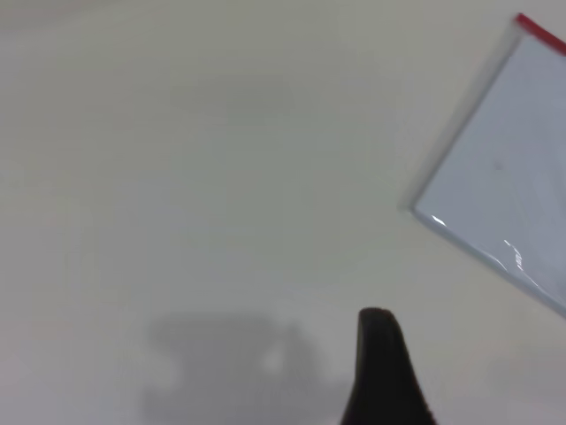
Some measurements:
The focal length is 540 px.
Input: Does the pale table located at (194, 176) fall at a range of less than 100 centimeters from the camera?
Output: Yes
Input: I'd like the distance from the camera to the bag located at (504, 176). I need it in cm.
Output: Depth: 49 centimeters.
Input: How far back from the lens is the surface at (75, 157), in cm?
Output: Roughly 47 centimeters from the viewpoint.
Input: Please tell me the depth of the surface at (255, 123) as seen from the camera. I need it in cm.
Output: That's 49 centimeters.
